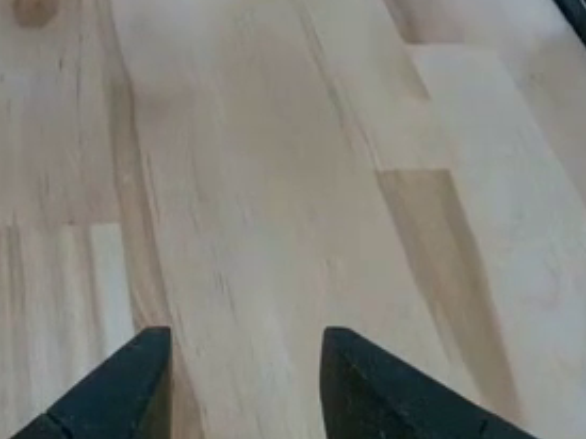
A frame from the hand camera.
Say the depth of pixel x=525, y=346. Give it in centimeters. roughly 22.9cm
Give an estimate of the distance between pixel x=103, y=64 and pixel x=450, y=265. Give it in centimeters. roughly 14.4cm
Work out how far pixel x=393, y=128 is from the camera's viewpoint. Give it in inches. roughly 10.8in
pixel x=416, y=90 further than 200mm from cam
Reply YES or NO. YES
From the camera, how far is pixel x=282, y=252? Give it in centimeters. roughly 22.4cm
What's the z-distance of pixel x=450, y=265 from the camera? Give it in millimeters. roughly 241mm
